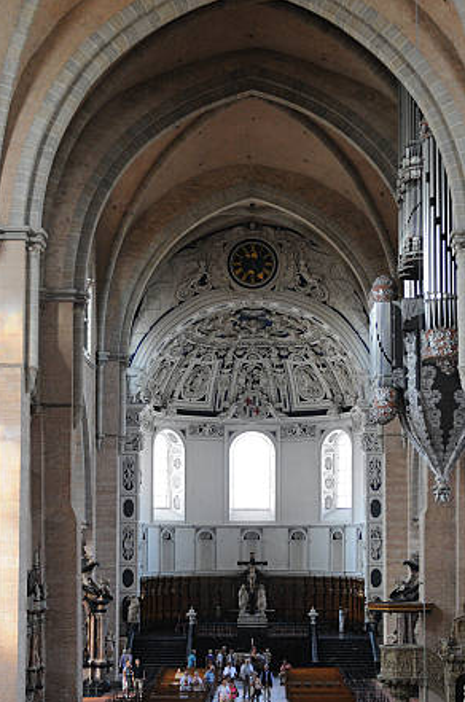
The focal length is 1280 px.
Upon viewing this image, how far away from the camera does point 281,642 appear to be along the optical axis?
45.5 m

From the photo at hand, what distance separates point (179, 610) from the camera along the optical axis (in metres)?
49.7

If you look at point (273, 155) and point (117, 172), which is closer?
point (117, 172)

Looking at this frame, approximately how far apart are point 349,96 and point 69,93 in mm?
10497

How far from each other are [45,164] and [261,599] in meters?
27.7

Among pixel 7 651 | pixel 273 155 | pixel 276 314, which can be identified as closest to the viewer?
pixel 7 651

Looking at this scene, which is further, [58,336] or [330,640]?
[330,640]

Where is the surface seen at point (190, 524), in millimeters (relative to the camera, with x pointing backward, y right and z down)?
(-51560, -1704, 7007)

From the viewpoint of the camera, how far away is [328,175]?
128 ft

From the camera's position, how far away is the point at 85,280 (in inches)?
1223

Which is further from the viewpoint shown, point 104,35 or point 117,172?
point 117,172

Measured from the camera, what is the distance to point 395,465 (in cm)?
3837

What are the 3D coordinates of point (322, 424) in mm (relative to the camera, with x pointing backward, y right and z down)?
(-51081, 3600, 2931)

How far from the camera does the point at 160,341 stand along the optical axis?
146 feet

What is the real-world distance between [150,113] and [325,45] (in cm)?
479

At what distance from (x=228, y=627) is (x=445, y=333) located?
85.3 ft

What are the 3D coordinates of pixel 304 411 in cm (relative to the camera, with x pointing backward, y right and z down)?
(-5121, 290, 243)

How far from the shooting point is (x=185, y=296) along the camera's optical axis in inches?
1757

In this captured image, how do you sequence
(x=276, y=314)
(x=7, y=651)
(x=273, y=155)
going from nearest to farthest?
(x=7, y=651)
(x=273, y=155)
(x=276, y=314)

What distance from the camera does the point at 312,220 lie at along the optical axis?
131 feet

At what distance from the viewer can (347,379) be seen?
1916 inches

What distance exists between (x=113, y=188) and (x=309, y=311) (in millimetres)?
12250

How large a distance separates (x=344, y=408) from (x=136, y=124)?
20066 mm
